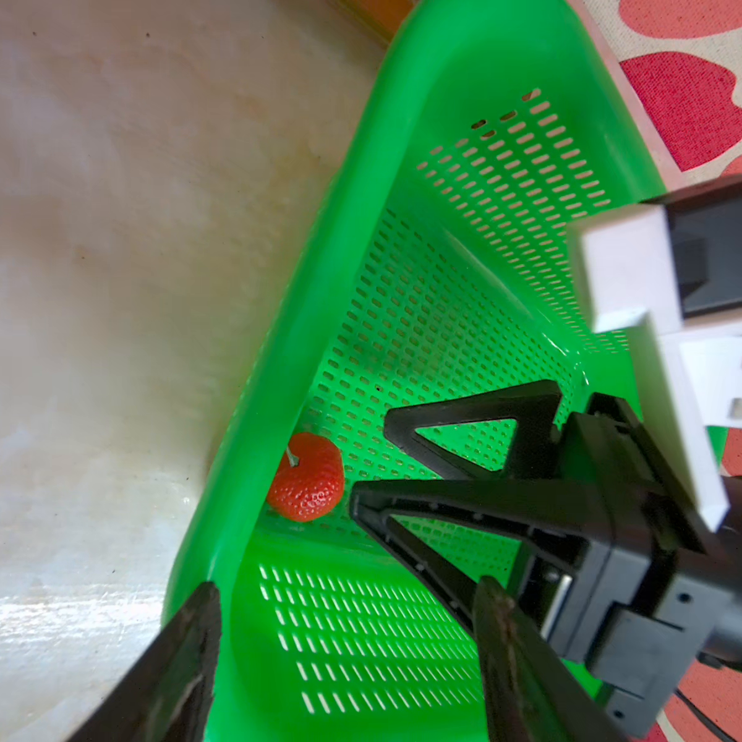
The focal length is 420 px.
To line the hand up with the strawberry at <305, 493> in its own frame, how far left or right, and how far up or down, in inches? Left by 0.7 in, down by 1.9 in.
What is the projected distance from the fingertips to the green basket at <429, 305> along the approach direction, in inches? 7.2 in.
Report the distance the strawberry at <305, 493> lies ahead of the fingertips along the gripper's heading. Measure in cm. 8.5 cm.
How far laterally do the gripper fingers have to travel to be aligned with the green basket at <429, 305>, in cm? Right by 5.3 cm.
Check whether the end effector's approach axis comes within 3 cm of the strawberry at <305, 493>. No.
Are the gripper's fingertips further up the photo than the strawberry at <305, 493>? No.
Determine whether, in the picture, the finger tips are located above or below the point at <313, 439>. Below.
